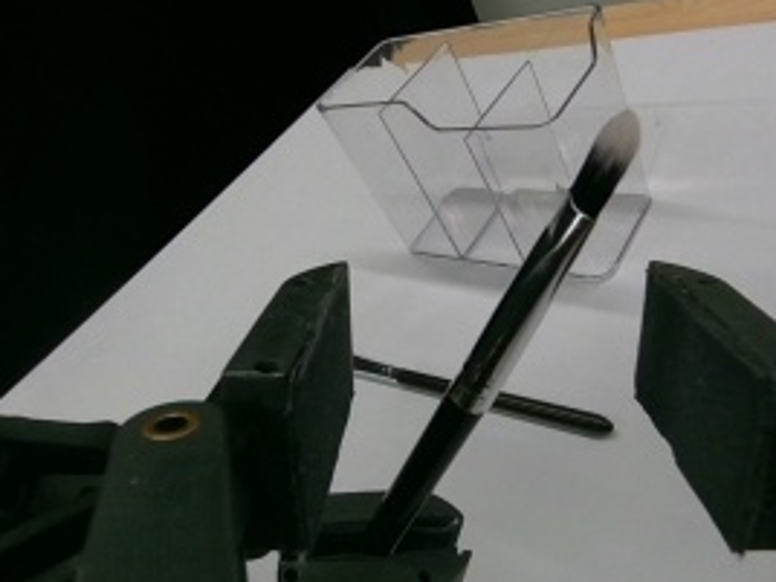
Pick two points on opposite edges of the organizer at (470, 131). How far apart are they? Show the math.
True size ~ 11.3 cm
Edges: (458, 30), (498, 261)
Apparent size = sqrt((498 - 458)**2 + (261 - 30)**2) = 234 px
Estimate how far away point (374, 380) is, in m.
0.300
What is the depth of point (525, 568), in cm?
20.7
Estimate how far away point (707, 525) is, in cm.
19.3
